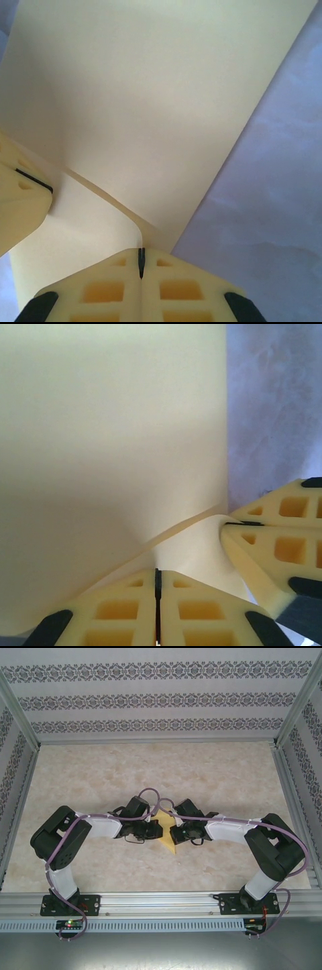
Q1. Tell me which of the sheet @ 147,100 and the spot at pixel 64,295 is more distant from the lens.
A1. The sheet @ 147,100.

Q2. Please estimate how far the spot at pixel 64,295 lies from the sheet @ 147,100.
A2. Approximately 0.066m.

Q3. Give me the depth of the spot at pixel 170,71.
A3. Approximately 0.092m.

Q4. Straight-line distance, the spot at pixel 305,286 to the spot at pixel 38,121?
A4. Approximately 0.111m.

